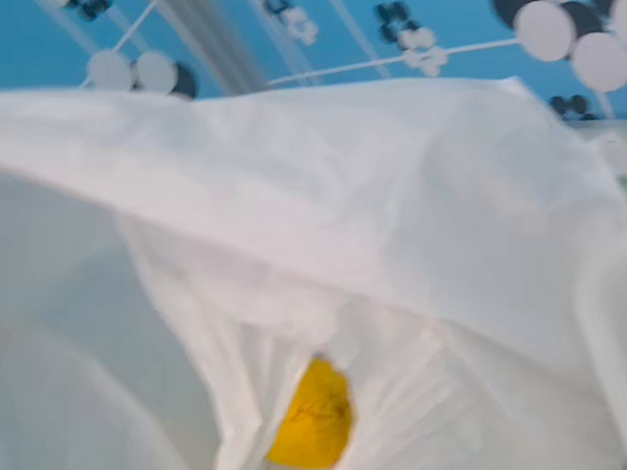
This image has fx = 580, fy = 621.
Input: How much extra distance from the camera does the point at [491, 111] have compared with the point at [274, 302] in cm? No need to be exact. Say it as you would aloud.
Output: four centimetres
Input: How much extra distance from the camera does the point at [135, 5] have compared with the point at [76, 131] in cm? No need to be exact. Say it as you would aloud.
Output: fifty-one centimetres
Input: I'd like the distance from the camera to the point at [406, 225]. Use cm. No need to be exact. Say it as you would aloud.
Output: twenty-two centimetres
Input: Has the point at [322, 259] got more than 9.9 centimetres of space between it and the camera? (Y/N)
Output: Y
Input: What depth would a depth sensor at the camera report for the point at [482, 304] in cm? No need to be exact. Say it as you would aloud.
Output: twenty-three centimetres
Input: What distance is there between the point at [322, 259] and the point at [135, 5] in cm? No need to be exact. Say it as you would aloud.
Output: sixty-one centimetres
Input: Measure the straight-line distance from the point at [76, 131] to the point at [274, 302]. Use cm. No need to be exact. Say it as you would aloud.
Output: nine centimetres
